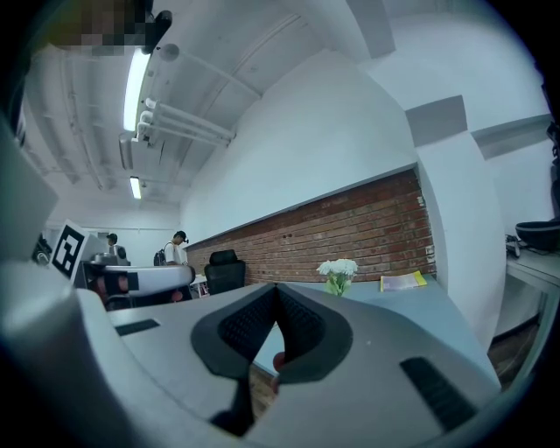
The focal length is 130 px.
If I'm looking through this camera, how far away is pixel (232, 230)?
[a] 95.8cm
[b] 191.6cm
b
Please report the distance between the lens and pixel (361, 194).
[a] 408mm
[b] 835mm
b
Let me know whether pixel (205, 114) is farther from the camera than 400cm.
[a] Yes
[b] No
b
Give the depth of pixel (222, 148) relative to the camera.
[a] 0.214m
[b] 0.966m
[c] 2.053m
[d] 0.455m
c
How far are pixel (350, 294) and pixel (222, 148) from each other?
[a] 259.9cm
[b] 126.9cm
a
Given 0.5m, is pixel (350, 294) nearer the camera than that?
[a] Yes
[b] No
b
